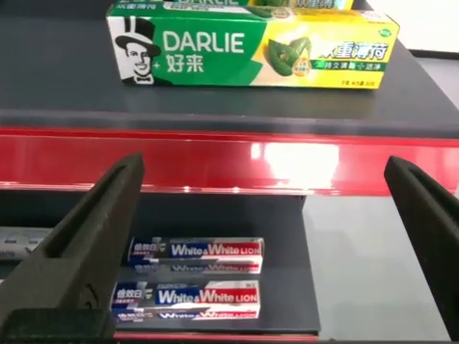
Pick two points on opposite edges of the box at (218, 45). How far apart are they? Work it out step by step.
Physical size: about 19.3 cm
Opposite edges: (112, 41), (391, 54)
Size in the image = sqrt((391 - 112)^2 + (54 - 41)^2) = 279 px
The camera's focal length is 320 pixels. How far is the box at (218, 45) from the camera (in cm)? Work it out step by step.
Depth = focal length * physical size / size in the image = 320 * 19.3 / 279 = 22.1 cm
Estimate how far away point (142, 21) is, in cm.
19.8
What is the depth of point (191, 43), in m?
0.21
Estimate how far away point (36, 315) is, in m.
0.06
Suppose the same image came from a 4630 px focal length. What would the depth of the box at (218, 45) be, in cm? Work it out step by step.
Depth = focal length * physical size / size in the image = 4630 * 19.3 / 279 = 320.3 cm
